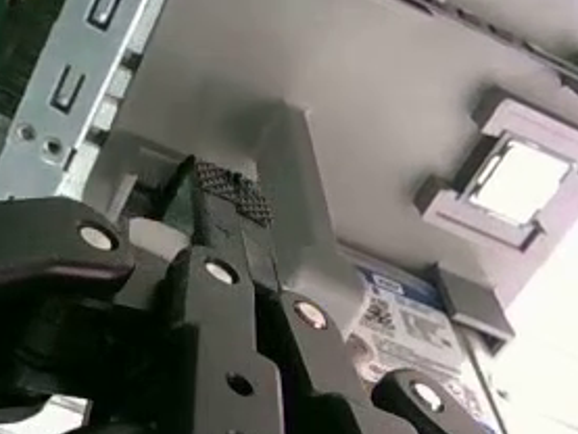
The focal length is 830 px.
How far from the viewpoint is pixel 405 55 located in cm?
36.4

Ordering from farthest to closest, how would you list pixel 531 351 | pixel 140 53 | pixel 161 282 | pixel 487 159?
pixel 531 351
pixel 487 159
pixel 140 53
pixel 161 282

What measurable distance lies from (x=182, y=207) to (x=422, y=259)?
271mm

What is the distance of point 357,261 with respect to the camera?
0.398m

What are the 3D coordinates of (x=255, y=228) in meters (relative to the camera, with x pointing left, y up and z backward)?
(0.006, -0.002, -0.155)

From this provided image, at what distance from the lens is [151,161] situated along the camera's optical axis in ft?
1.208

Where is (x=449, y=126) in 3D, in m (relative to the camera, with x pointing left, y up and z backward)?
(-0.069, 0.040, -0.382)

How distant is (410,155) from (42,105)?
8.97 inches

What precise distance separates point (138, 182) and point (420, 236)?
0.451 ft

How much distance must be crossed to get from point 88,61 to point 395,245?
250 millimetres

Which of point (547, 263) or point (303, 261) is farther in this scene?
point (547, 263)

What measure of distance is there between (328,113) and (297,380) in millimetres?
268

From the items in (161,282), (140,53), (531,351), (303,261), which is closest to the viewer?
(161,282)

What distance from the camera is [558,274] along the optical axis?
439mm

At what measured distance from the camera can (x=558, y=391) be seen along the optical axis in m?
0.478

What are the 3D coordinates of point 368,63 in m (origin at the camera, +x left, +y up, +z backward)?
(-0.032, 0.065, -0.365)

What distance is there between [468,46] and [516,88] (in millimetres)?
30

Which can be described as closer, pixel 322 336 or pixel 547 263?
pixel 322 336

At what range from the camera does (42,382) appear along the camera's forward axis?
0.357 ft

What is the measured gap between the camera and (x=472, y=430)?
0.122 m

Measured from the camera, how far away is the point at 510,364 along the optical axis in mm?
466

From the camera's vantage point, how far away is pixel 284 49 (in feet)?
1.176

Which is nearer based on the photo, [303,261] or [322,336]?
[322,336]
